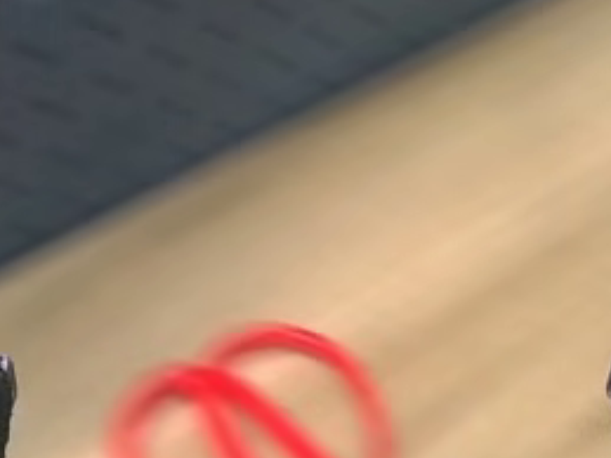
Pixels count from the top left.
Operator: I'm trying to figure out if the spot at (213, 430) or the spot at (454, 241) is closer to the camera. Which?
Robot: the spot at (213, 430)
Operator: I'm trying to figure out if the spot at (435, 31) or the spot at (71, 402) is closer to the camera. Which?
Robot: the spot at (71, 402)
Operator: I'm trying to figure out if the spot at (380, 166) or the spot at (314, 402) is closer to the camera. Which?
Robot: the spot at (314, 402)
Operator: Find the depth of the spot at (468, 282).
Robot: 34.6 cm
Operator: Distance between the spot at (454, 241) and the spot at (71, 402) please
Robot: 15.4 cm
